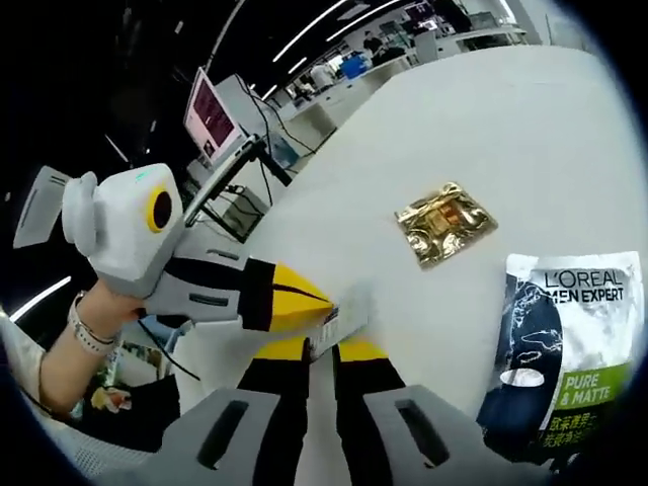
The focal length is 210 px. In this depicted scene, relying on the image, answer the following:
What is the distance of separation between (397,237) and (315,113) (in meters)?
3.653

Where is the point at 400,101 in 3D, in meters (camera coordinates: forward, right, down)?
(0.379, 0.177, -0.318)

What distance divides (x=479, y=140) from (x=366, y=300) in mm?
199

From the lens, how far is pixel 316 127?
3.238 m

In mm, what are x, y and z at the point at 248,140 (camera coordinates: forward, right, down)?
(427, -165, -236)

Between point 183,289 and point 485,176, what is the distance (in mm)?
241

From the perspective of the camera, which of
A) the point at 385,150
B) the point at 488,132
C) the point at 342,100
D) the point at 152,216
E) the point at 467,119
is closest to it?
the point at 152,216

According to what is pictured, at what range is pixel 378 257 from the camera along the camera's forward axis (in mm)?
163

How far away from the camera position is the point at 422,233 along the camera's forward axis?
0.147m

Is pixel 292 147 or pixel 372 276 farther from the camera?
pixel 292 147

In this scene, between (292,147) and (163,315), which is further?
(292,147)

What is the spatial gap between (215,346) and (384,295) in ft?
0.747

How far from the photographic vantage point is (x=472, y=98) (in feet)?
0.686

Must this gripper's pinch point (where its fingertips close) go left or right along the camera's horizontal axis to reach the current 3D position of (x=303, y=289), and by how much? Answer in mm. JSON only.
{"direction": "left", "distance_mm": 25}

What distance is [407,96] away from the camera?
0.375m

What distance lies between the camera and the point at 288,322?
0.135 meters

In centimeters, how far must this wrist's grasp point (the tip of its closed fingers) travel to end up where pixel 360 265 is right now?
6.0

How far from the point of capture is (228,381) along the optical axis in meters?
0.176

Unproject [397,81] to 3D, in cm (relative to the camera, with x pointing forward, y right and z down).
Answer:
(55.2, 26.5, -56.6)

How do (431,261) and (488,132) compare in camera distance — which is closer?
(431,261)

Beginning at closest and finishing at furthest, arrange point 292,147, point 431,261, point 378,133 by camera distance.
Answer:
point 431,261
point 378,133
point 292,147

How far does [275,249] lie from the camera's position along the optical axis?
286 mm

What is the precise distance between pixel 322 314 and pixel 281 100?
18.183ft

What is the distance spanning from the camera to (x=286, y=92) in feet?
13.946

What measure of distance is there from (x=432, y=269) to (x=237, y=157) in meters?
0.446

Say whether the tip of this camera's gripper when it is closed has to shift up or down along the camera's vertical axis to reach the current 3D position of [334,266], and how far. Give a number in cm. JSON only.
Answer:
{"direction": "up", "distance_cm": 3.5}

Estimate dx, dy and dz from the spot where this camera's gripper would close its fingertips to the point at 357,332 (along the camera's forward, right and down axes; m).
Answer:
(0.004, 0.013, 0.003)
